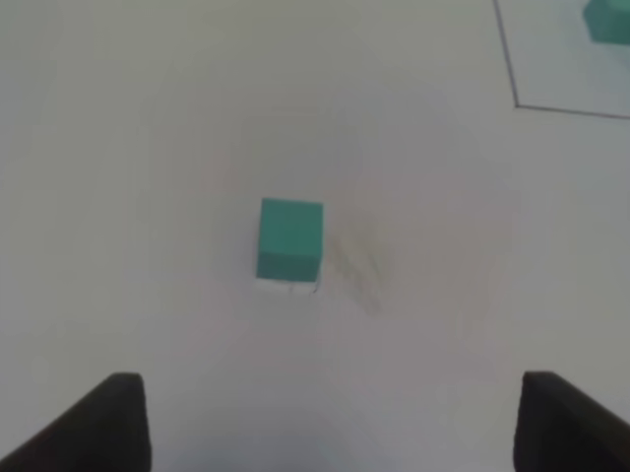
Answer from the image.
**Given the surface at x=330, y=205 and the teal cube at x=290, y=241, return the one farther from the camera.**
the surface at x=330, y=205

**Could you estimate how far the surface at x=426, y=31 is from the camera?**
574mm

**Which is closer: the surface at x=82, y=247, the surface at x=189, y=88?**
the surface at x=82, y=247

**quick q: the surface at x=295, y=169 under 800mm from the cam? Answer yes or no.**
yes

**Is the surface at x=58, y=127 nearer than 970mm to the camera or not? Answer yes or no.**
yes

